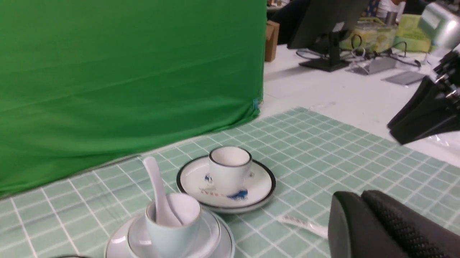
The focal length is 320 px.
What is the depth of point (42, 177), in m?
0.62
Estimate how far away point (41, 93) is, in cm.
56.7
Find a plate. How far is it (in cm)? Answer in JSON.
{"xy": [194, 180], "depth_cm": 64.3}
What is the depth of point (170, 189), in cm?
62.6
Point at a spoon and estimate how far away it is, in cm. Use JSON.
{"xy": [166, 219], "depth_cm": 45.5}
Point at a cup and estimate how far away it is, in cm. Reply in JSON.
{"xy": [230, 158], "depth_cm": 60.7}
